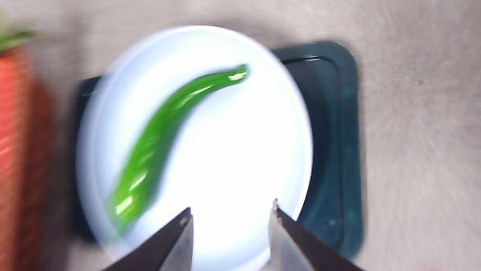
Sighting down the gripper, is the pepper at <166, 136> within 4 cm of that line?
No

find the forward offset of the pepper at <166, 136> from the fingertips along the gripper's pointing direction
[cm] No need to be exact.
17

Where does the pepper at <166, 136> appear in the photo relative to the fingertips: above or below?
Above

